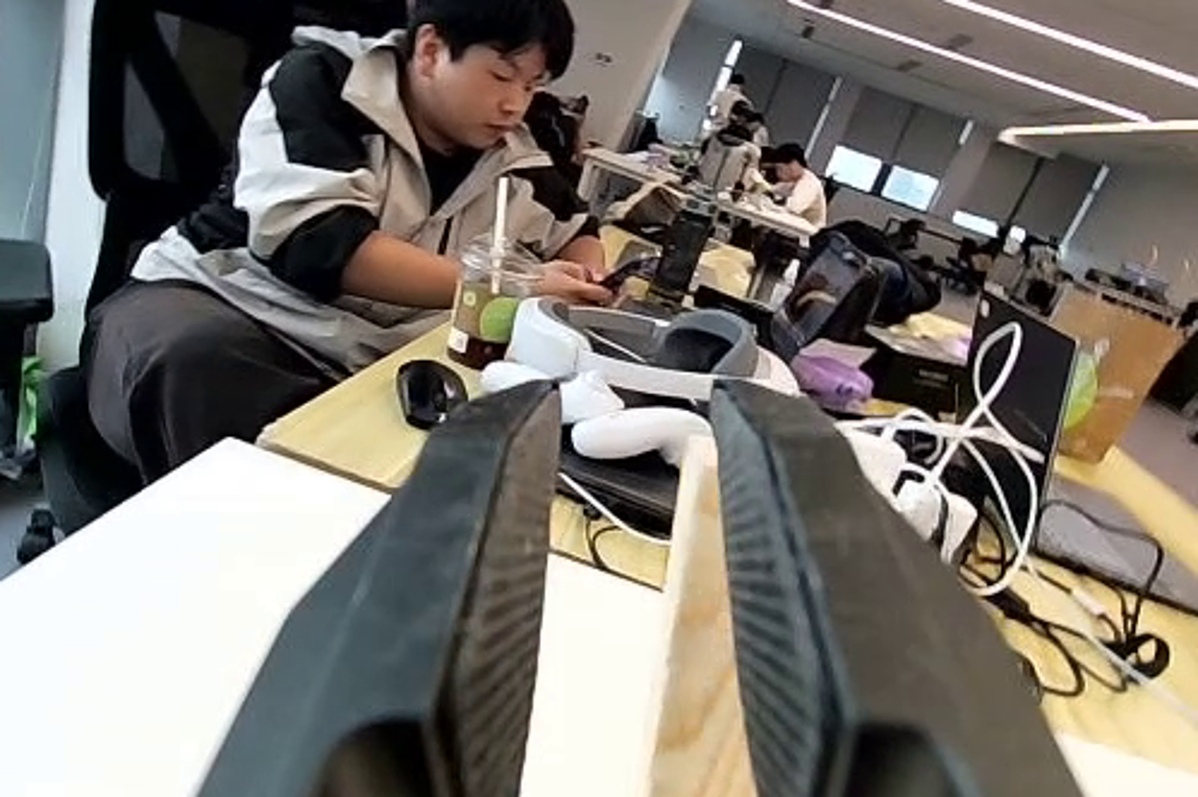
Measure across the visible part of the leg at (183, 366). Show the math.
True size ≈ 23.0 cm
Endpoints: (96, 427), (252, 319)
Size in the image = √((252 − 96)² + (427 − 319)²) = 190 px
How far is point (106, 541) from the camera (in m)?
0.416
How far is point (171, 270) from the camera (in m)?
0.978
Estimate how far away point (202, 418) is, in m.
0.777
